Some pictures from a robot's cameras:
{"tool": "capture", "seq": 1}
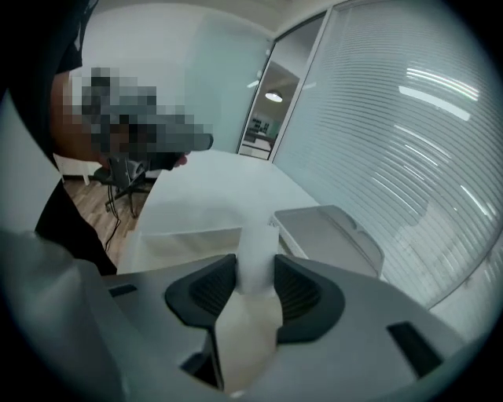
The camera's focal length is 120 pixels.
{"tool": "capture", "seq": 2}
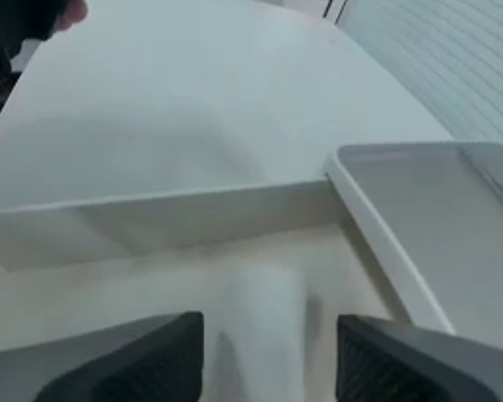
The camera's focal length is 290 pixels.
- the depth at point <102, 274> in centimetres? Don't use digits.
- Seventeen centimetres
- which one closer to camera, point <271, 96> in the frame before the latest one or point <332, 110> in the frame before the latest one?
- Point <332, 110> in the frame before the latest one
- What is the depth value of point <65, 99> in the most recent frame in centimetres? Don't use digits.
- Twenty-five centimetres
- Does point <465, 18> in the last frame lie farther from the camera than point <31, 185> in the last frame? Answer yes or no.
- Yes
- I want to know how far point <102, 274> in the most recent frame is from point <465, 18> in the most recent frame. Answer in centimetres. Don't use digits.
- Sixty-four centimetres
